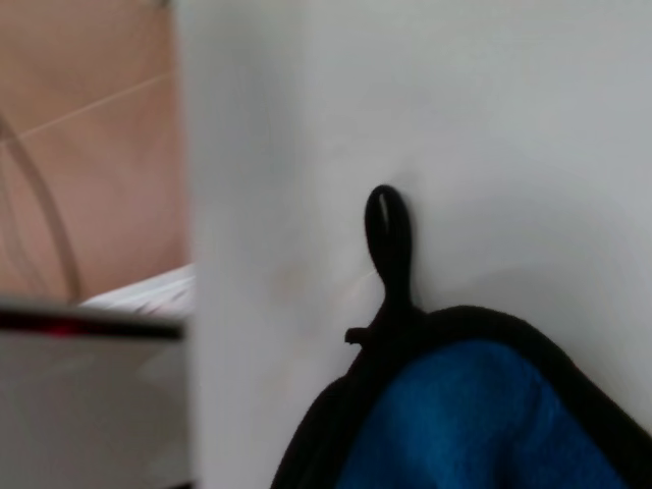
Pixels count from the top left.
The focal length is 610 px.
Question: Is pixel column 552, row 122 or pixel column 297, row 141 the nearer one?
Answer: pixel column 552, row 122

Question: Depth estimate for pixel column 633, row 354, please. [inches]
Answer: 6.2

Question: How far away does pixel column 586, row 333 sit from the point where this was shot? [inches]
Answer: 6.4

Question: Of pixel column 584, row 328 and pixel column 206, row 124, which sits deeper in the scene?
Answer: pixel column 206, row 124

